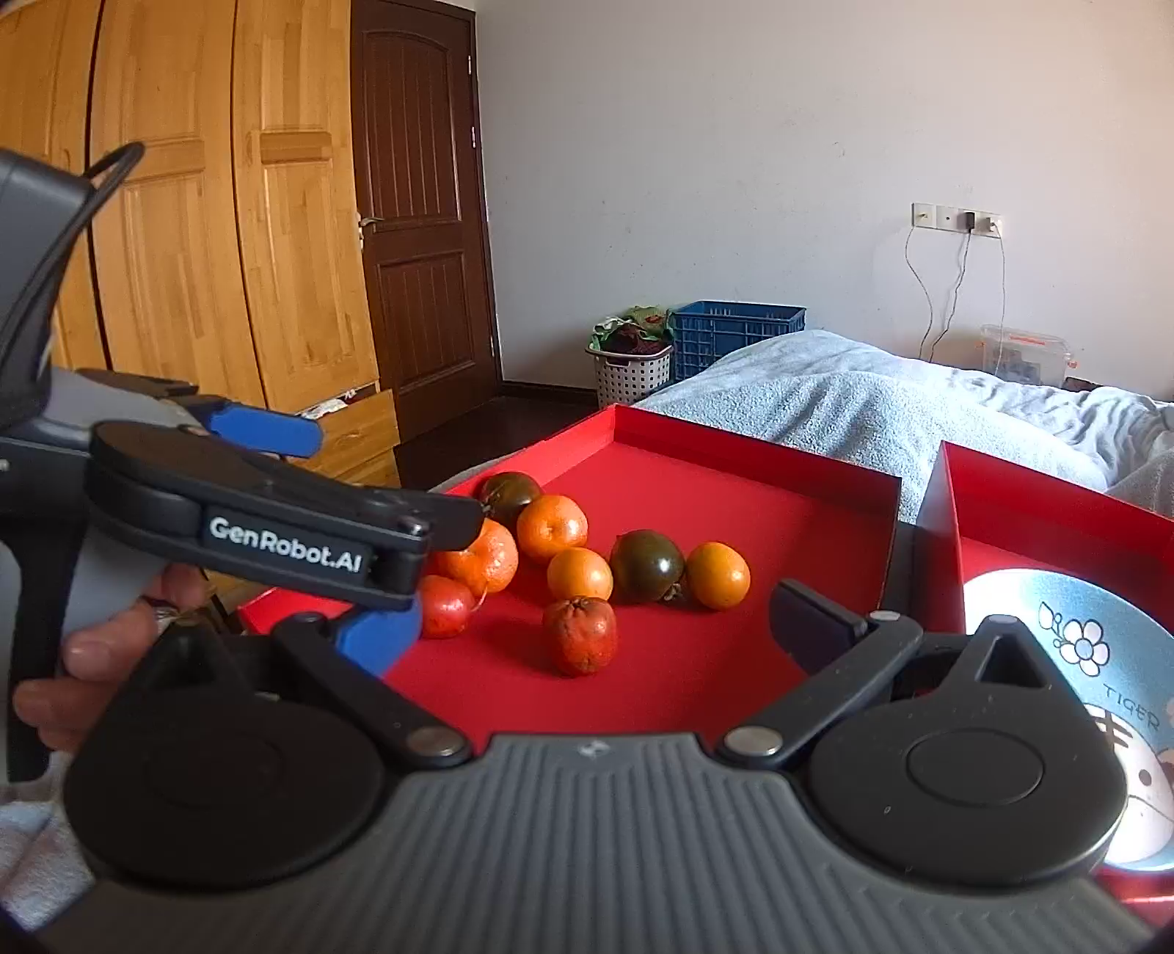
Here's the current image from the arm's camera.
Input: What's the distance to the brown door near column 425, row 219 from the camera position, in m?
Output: approximately 2.225 meters
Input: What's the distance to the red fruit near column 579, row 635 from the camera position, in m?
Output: approximately 0.222 meters
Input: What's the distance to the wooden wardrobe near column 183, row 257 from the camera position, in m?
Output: approximately 0.961 meters
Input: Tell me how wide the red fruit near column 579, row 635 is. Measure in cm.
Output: approximately 2.8 centimeters
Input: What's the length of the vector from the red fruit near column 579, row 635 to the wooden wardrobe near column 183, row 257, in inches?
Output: approximately 52.8 inches
